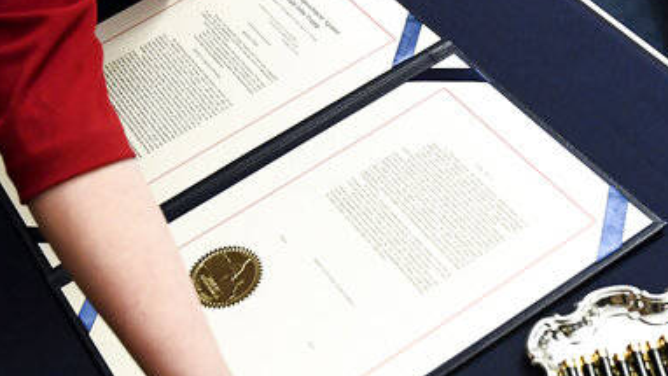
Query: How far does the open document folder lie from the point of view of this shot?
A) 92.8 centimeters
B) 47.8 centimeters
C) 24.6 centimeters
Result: A
